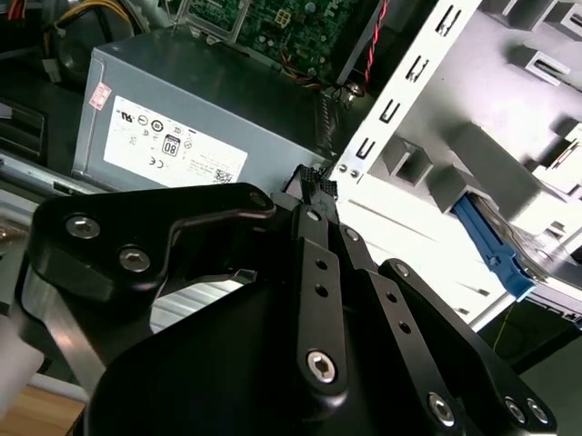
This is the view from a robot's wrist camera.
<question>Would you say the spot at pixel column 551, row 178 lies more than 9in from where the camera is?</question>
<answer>yes</answer>
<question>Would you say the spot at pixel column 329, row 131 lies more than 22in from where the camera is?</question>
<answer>no</answer>
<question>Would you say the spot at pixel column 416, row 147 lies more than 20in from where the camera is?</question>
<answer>no</answer>
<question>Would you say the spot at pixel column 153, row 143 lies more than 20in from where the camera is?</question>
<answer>no</answer>
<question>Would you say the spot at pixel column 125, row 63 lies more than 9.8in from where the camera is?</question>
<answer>no</answer>
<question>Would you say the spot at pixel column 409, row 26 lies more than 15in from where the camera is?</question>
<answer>no</answer>
